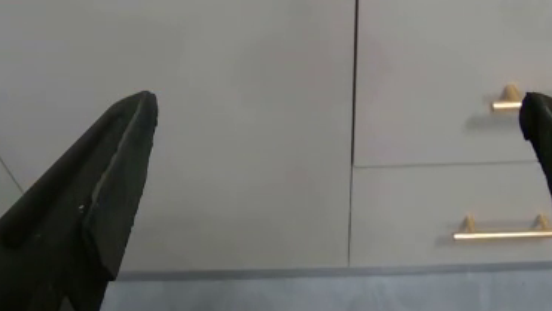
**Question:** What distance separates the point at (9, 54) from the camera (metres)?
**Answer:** 0.45 metres or so.

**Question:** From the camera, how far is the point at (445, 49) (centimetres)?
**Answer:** Looks like 42 centimetres.

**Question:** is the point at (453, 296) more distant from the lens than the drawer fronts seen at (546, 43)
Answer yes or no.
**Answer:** yes

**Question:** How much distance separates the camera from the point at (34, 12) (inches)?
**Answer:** Its depth is about 16 inches.

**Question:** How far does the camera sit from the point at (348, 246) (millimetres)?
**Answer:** Depth: 635 millimetres.

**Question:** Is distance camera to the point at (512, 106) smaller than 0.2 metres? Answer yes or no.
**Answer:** no

